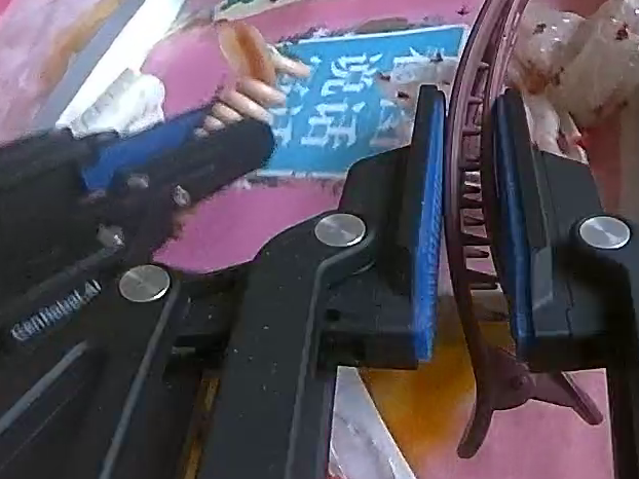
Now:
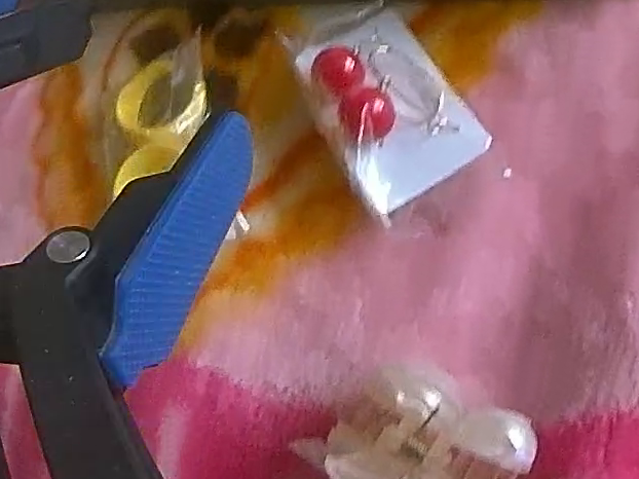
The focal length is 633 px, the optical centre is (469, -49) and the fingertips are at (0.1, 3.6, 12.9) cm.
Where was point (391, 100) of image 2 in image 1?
[345, 478]
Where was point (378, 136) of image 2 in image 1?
out of view
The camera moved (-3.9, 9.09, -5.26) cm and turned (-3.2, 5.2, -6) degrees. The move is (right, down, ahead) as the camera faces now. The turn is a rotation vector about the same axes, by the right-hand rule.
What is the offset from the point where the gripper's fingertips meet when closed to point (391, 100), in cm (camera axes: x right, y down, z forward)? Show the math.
In image 1: (345, 478)
Lens distortion: too large to triangulate
Depth ~ 19.0 cm
Right of the camera = (x - centre x) * depth / focal length = (391 - 469) * 19.0 / 633 = -2.3 cm
Down from the camera = (y - centre y) * depth / focal length = (100 - (-49)) * 19.0 / 633 = 4.5 cm
From the fingertips = (right, down, depth) - fingertips = (-2.3, 4.5, 19.0) - (0.1, 3.6, 12.9) = (-2.4, 0.9, 6.1) cm
Between the fingers? no
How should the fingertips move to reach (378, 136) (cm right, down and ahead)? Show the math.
In image 1: out of view, so can't triangulate
Depth ~ 17.9 cm
Right of the camera ~ -2.7 cm
Down from the camera ~ 5.4 cm
From the fingertips = (right, down, depth) - fingertips = (-2.7, 5.4, 17.9) - (0.1, 3.6, 12.9) = (-2.8, 1.8, 5.0) cm
Between the fingers? no
